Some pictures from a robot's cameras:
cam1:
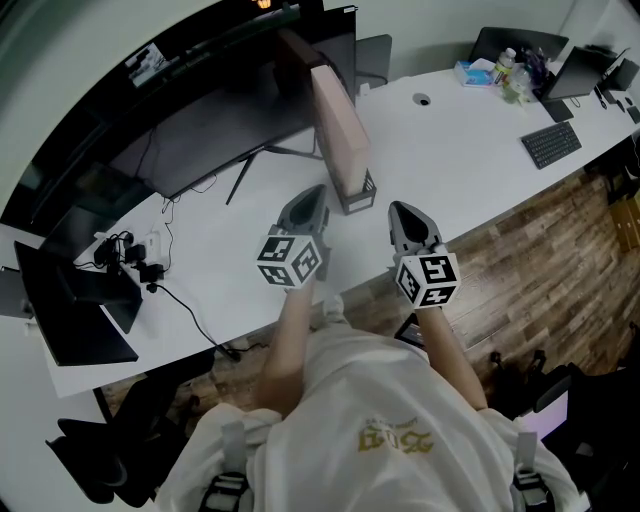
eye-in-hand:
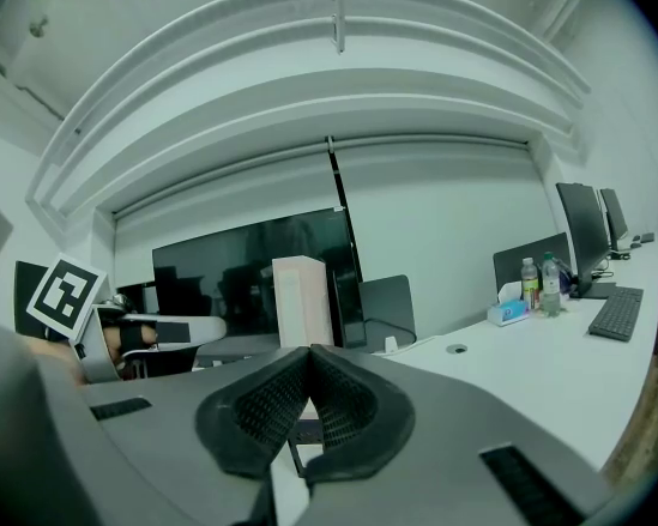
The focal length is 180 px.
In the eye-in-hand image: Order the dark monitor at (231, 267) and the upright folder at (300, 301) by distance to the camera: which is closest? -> upright folder
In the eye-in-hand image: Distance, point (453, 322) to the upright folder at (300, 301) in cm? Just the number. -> 97
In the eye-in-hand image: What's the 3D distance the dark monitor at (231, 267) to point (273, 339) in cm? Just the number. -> 21
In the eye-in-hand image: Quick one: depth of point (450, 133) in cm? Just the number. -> 91
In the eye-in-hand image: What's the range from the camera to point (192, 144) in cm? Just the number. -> 70
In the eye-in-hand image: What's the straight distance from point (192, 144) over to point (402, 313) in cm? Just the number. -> 126
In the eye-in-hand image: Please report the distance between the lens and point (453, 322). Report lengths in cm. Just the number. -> 83
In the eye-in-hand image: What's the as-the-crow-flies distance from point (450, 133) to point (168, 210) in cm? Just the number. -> 190
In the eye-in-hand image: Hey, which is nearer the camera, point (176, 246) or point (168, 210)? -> point (176, 246)
